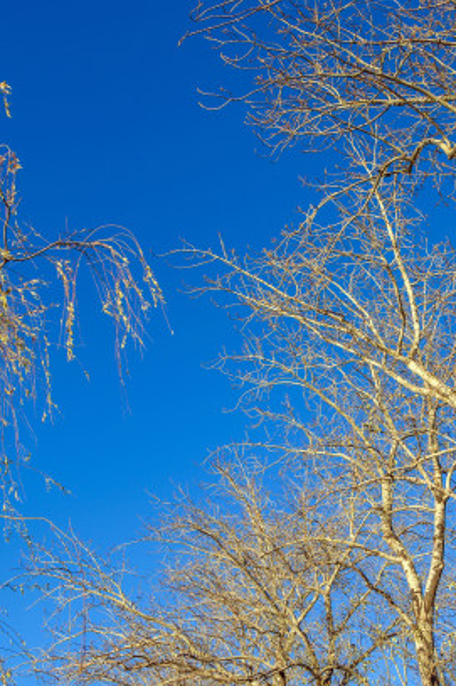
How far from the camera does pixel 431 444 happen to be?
11.6 meters

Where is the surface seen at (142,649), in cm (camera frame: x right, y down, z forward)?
(-88, 316, 1008)

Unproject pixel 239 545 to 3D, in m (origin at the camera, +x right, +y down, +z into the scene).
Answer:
(0.15, 2.44, 11.75)

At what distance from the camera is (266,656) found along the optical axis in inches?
465

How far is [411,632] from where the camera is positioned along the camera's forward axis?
10.5 meters

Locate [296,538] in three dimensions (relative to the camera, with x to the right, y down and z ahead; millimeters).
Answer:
(796, 2245, 11141)

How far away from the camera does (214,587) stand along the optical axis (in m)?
12.6

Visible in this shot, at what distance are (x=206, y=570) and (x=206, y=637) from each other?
87cm

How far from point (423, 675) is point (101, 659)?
131 inches

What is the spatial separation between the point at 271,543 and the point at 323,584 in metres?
0.94

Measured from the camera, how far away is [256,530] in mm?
13022

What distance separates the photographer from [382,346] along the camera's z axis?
1065 cm

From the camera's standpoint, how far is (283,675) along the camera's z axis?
11552 millimetres

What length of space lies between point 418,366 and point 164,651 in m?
4.19

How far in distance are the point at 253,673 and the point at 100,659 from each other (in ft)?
8.53

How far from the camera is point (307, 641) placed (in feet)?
37.3

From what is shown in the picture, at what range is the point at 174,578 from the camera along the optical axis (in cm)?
1312
